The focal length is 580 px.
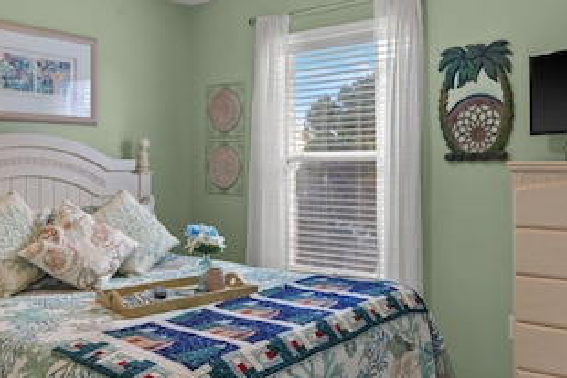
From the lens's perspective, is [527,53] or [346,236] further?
[346,236]

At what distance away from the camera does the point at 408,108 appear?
3.27 meters

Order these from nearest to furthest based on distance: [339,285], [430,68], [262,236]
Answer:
1. [339,285]
2. [430,68]
3. [262,236]

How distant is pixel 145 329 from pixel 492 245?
1868 mm

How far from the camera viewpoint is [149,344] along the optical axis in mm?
1906

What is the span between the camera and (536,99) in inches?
105

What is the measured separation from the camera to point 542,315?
8.18 ft

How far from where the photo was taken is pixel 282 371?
1.92 m

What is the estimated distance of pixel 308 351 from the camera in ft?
6.67

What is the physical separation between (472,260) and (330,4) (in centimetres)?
178

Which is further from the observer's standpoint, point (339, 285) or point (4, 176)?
point (4, 176)

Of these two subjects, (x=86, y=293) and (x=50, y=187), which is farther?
(x=50, y=187)

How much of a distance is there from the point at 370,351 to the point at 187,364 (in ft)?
2.88

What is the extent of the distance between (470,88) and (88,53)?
2393mm

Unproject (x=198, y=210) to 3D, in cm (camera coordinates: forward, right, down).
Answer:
(443, -63, 16)

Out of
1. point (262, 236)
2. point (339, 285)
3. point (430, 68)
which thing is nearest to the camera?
point (339, 285)

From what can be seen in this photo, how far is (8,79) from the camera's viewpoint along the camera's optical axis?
342 cm

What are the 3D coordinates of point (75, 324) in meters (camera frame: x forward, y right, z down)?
(2.16, -0.74, 0.49)

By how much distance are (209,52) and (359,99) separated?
1.35 meters

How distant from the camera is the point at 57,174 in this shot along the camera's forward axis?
3.55m

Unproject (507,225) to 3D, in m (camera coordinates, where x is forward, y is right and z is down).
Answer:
(2.99, 1.17, 0.19)

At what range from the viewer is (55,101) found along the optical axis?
3.64m

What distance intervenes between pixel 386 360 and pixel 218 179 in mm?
2204
